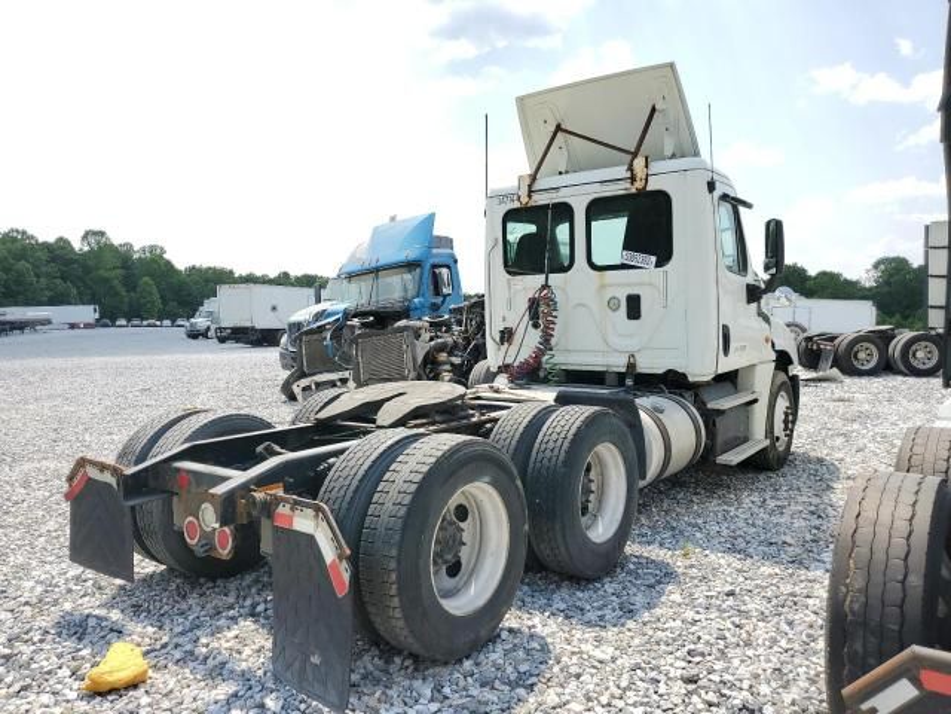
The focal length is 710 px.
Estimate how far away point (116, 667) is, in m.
3.203
